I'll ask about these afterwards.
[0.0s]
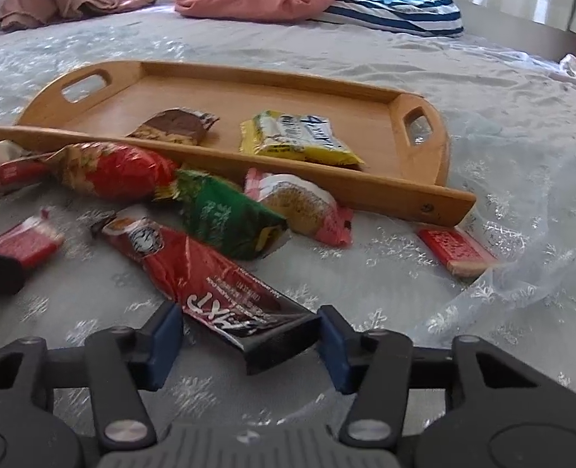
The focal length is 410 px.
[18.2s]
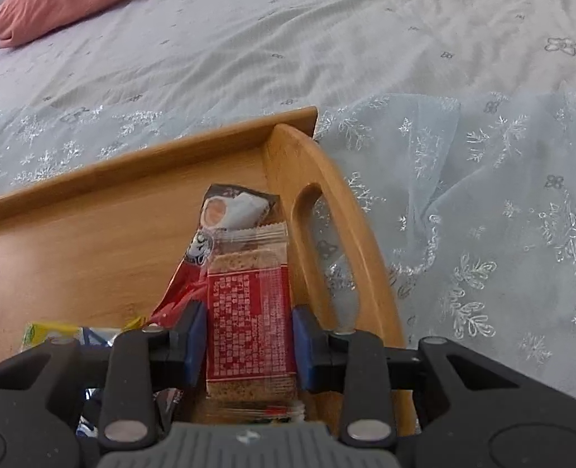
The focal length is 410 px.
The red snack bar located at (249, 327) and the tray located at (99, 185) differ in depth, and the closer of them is the red snack bar.
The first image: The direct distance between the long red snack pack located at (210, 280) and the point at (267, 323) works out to 30 millimeters.
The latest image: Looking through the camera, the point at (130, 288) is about 211 millimeters away.
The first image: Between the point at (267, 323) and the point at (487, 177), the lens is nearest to the point at (267, 323).
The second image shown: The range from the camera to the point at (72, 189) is 271 millimeters.
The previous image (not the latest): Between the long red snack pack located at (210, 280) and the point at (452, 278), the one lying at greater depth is the point at (452, 278).
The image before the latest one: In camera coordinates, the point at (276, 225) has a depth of 198 millimeters.
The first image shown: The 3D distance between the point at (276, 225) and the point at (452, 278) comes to 100 millimeters.
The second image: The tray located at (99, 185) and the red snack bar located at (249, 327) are 195 millimeters apart.
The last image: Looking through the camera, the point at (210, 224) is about 203 millimeters away.
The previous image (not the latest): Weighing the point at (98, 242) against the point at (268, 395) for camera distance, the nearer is the point at (268, 395).
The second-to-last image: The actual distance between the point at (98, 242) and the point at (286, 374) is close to 126 millimeters.
